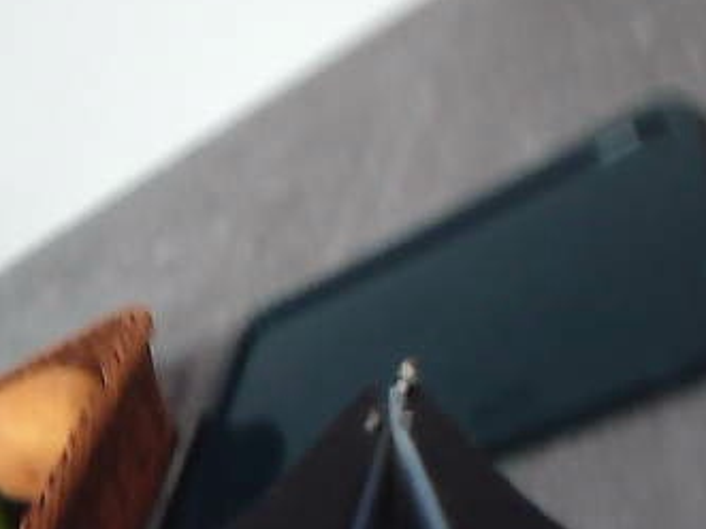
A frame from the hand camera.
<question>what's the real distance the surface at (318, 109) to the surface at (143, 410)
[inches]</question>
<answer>13.0 inches.</answer>
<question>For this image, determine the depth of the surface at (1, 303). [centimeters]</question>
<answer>96.9 centimeters.</answer>
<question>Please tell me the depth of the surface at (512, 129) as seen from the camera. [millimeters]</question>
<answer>485 millimeters.</answer>
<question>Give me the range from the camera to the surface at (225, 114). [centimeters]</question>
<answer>89.5 centimeters.</answer>
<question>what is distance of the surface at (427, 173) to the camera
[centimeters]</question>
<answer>51.5 centimeters.</answer>
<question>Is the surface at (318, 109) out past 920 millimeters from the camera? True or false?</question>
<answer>False.</answer>
